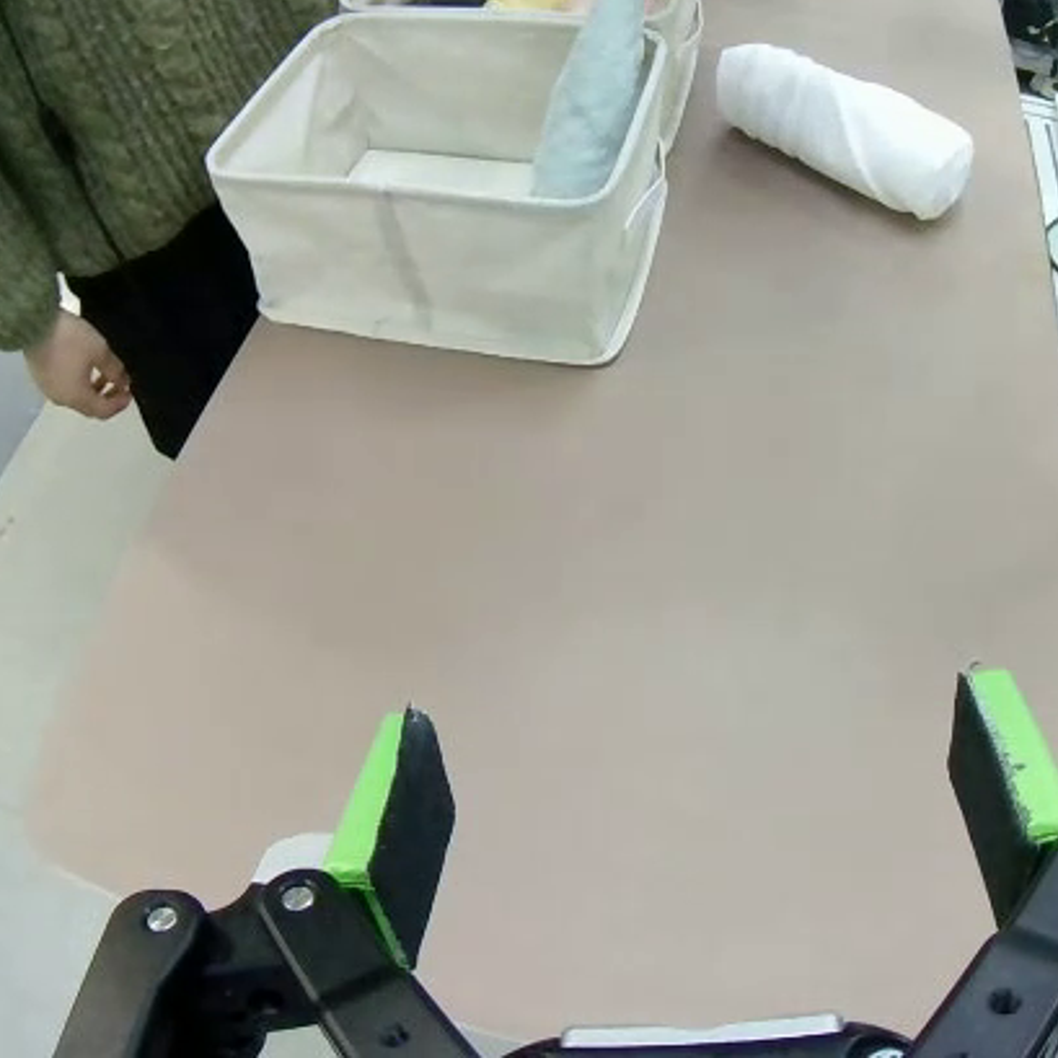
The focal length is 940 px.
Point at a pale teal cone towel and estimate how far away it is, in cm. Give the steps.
Position in the image: (596, 73)
Opposite edges: (565, 67), (639, 92)
Apparent size = √((639 - 565)² + (92 - 67)²) = 78 px
Actual size ≈ 5.3 cm
Depth = focal length × actual size / apparent size = 940 × 5.3 / 78 = 63.9 cm
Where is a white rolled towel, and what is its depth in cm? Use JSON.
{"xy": [847, 122], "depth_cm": 69.3}
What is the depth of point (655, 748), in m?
0.48
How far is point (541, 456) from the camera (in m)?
0.59
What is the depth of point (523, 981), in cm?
41.2
